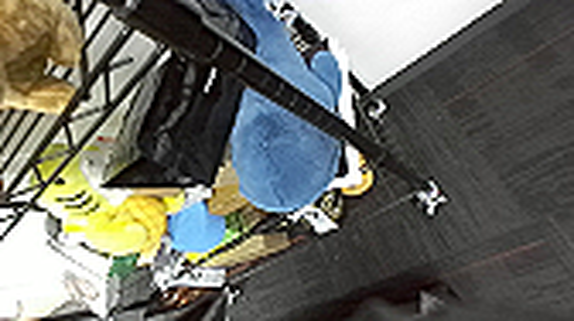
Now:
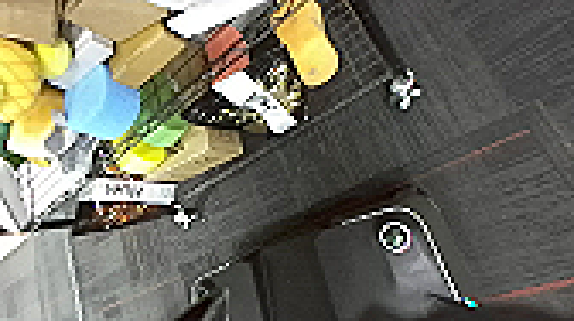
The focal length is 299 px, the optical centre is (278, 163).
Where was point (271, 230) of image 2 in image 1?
[310, 313]
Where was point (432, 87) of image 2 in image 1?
[453, 194]
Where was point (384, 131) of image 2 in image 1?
[413, 230]
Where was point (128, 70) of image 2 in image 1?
[222, 207]
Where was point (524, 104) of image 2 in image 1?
[537, 217]
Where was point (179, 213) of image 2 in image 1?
[225, 291]
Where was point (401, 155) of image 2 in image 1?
[430, 253]
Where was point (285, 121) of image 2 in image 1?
[328, 225]
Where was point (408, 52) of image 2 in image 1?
[431, 163]
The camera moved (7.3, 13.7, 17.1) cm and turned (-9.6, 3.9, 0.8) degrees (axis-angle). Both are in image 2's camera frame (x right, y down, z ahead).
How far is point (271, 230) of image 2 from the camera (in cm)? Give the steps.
In image 1: (310, 313)
Lens distortion: small
Corrected for the turn = (310, 313) rotated by (9.6, -3.9, -0.8) degrees = (290, 254)
Parallax in y = 254 − 230 = 24 px
Pixels from centre = 254 − 163 = 91 px
Depth = (focal length × move down − pixels from centre × move ahead) ÷ parallax = (299 × 13.7 − 91 × 17.1) ÷ 24 = (4096.3 − 1556.1) ÷ 24 = 2540.2 ÷ 24 = 105.8 cm
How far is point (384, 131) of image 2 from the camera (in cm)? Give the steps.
In image 1: (413, 230)
Lens distortion: small
Corrected for the turn = (413, 230) rotated by (9.6, -3.9, -0.8) degrees = (387, 176)
Parallax in y = 176 − 131 = 45 px
Pixels from centre = 176 − 163 = 13 px
Depth = (focal length × move down − pixels from centre × move ahead) ÷ parallax = (299 × 13.7 − 13 × 17.1) ÷ 45 = (4096.3 − 222.3) ÷ 45 = 3874 ÷ 45 = 86.1 cm
